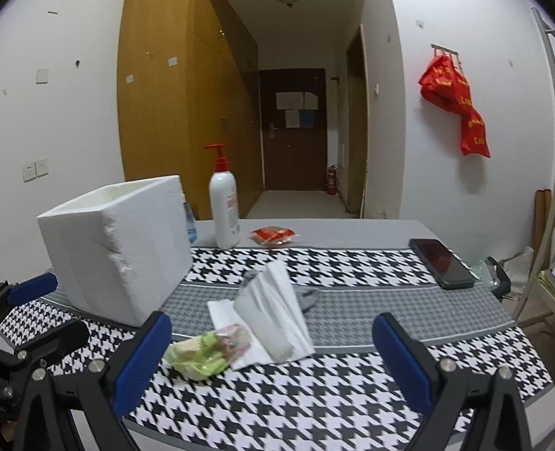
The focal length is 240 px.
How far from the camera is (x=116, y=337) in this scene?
9.32 inches

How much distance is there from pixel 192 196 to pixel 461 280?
1.528 meters

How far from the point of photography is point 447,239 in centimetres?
130.9

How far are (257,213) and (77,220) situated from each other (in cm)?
280.8

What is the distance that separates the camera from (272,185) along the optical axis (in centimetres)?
403.1

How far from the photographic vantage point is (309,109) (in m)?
3.516

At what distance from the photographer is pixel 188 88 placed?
1285 mm

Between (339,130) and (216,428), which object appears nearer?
(216,428)

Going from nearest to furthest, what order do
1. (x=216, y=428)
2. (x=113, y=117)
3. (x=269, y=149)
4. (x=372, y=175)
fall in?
(x=216, y=428) < (x=113, y=117) < (x=372, y=175) < (x=269, y=149)

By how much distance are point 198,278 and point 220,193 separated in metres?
0.154

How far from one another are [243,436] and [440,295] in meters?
0.321

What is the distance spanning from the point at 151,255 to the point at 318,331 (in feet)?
0.750

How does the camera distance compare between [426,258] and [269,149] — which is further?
[269,149]

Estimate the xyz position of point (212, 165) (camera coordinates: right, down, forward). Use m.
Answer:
(-0.499, -0.471, 1.795)

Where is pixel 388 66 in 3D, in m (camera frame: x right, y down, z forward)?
(0.721, -1.052, 1.214)

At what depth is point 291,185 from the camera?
157.50 inches

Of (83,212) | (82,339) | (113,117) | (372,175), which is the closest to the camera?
(82,339)

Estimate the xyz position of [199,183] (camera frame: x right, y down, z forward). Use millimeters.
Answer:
(-529, -290, 1590)

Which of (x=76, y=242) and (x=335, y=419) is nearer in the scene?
(x=335, y=419)

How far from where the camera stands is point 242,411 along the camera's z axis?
16.5 cm

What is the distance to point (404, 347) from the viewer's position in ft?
0.247

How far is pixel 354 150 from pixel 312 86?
1549mm

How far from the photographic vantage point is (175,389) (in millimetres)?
182
